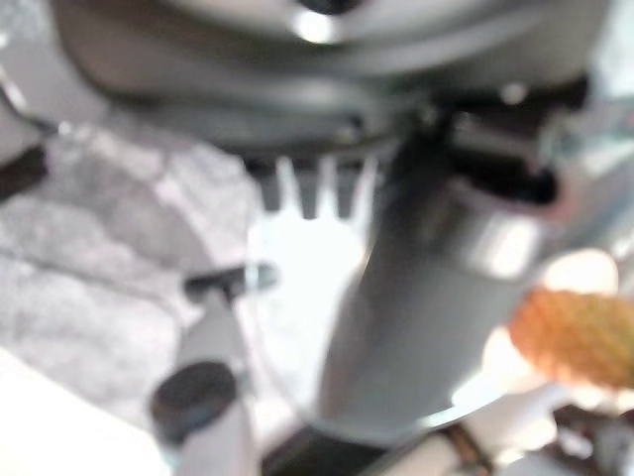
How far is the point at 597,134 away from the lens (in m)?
0.258

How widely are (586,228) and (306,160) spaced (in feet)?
1.051

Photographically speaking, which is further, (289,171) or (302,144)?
(289,171)

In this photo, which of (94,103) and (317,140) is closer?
(317,140)

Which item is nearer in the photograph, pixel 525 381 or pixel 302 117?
pixel 302 117

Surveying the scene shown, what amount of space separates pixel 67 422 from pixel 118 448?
12.1 centimetres

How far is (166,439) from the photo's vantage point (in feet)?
0.733

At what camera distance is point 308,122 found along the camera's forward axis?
0.208 feet

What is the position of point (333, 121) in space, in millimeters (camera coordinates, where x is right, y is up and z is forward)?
(0, 27, 63)

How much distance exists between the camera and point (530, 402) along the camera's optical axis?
0.574m

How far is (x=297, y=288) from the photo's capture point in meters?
0.216

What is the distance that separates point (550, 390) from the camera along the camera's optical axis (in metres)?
0.573

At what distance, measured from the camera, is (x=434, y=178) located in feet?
0.154

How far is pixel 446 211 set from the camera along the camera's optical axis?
1.76 inches

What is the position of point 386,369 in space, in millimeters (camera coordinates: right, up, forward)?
(11, -24, 61)

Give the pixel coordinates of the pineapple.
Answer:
[580,337]

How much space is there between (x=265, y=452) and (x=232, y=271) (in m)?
0.554

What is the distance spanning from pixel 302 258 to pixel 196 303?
12.08 inches
